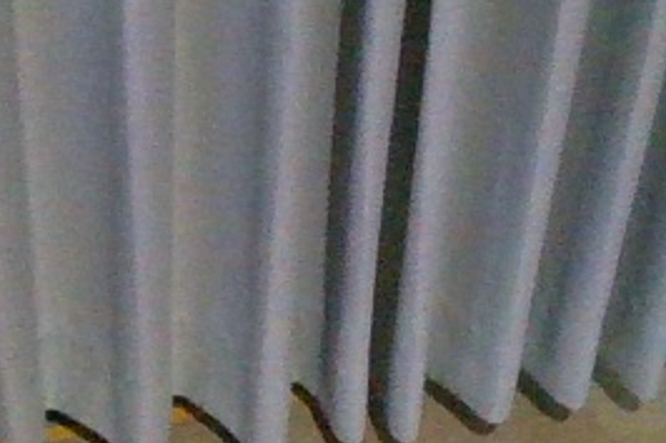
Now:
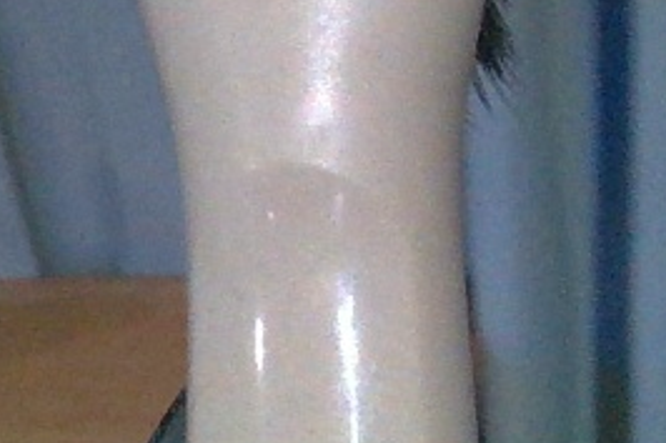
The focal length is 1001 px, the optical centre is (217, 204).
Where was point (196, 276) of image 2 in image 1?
moved
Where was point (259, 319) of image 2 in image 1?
moved
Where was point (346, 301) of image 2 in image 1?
out of view
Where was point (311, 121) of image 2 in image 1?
out of view
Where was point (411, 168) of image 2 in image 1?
out of view
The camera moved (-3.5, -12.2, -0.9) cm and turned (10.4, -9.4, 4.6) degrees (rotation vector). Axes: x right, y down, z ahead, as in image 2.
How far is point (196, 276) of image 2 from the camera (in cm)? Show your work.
In image 1: it moved, so can't triangulate
Depth by eye ~ 8.3 cm
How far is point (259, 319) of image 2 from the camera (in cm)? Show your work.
In image 1: it moved, so can't triangulate
Depth by eye ~ 7.6 cm
